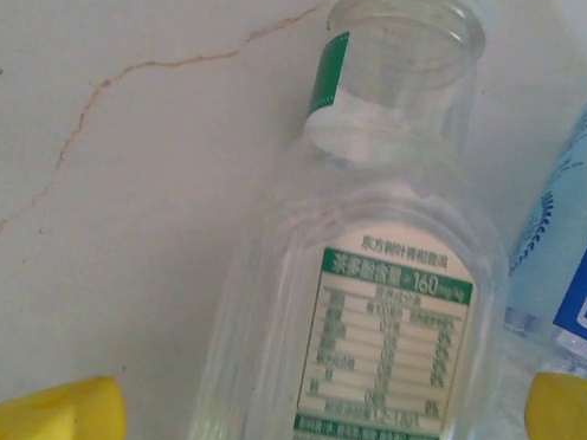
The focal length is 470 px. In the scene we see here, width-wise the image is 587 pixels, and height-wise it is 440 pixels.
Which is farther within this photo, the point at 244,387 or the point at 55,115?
the point at 55,115

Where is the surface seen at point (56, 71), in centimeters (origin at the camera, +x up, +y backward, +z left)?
(4.1, -13.1, 6.5)

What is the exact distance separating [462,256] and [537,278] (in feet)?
0.13

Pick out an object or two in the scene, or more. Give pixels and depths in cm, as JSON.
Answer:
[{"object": "capless bottle", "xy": [375, 334], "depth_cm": 7.9}]

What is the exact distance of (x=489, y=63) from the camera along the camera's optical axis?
0.15m

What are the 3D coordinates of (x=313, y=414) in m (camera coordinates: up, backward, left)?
(-0.032, -0.076, -0.003)

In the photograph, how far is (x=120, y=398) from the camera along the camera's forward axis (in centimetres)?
9.5

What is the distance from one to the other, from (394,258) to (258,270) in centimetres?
2.4

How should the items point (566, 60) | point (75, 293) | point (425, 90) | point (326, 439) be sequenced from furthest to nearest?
1. point (566, 60)
2. point (75, 293)
3. point (425, 90)
4. point (326, 439)

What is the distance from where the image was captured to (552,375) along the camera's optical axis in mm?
83

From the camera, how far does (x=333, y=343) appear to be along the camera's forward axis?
7.8 cm

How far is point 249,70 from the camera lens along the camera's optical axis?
0.460 ft

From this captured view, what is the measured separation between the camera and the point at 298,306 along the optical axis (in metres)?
0.08

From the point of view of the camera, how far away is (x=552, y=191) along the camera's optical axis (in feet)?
0.41

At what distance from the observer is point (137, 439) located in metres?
0.13

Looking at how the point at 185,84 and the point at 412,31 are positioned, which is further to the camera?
the point at 185,84

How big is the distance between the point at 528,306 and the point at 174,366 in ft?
0.31

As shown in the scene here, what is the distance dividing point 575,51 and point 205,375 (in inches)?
6.54
